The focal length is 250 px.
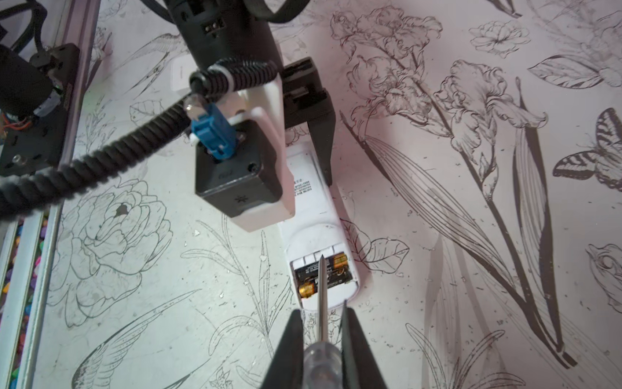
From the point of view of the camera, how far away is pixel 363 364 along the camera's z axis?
0.06m

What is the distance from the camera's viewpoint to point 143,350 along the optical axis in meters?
0.23

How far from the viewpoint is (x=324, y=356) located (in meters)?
0.07

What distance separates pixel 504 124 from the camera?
242 millimetres

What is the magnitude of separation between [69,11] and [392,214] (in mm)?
612

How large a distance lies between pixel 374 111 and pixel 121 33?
412mm

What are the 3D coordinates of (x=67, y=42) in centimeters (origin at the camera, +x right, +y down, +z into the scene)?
(-38.5, -22.7, 39.8)

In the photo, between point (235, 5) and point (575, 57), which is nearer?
point (235, 5)

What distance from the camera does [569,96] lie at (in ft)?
0.79

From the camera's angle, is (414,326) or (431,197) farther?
(431,197)

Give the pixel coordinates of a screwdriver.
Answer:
(322, 285)

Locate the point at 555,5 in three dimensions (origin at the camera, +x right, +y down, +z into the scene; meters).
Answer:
(0.299, -0.216, 0.281)

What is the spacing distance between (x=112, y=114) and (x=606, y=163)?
0.55m

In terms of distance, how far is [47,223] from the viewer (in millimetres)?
288

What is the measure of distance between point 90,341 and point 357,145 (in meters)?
0.30

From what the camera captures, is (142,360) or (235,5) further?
(142,360)

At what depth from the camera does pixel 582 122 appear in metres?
0.23

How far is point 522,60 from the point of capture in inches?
10.34
